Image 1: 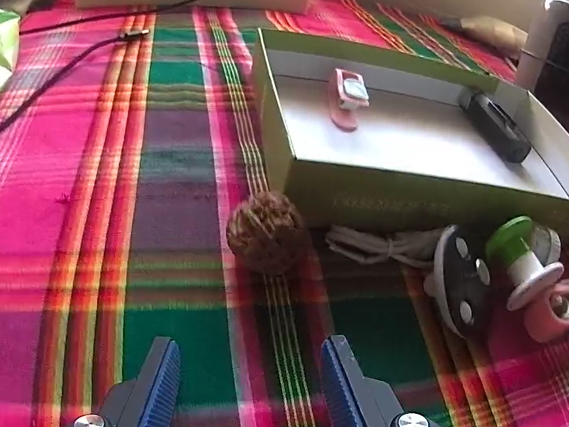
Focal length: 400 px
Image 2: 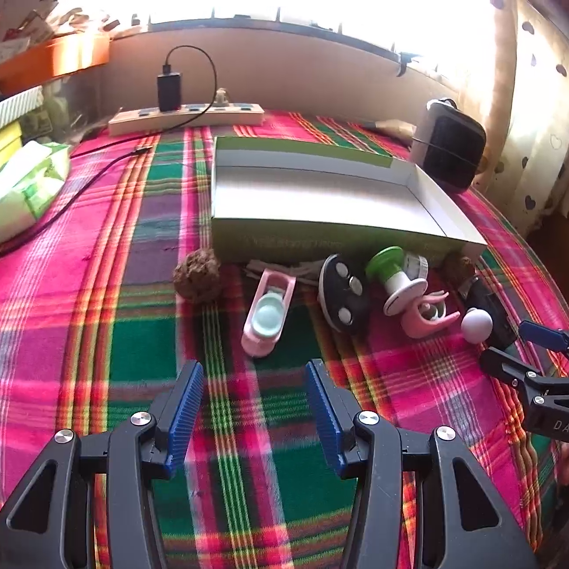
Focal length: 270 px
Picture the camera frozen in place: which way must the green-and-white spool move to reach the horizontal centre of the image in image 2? left
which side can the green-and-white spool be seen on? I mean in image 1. right
